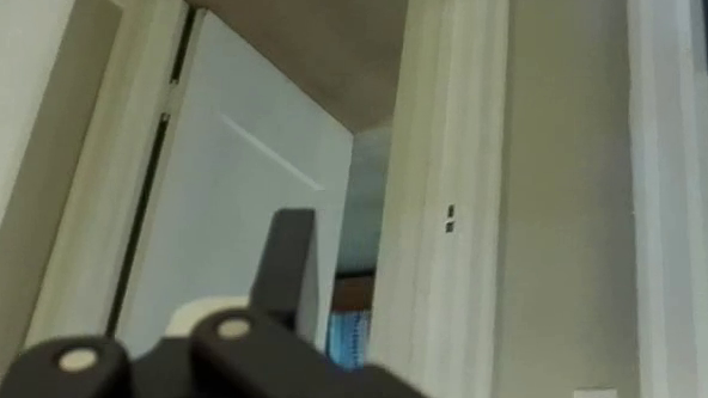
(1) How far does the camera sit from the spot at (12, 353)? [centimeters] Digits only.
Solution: 215.6
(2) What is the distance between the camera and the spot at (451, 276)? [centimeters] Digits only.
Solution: 139.8
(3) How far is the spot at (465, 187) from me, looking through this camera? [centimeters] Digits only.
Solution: 145.8
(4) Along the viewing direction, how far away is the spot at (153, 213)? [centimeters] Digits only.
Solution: 227.3
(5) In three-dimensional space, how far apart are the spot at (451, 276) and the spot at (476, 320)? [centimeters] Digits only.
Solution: 7.9
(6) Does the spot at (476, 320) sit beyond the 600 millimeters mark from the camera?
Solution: yes
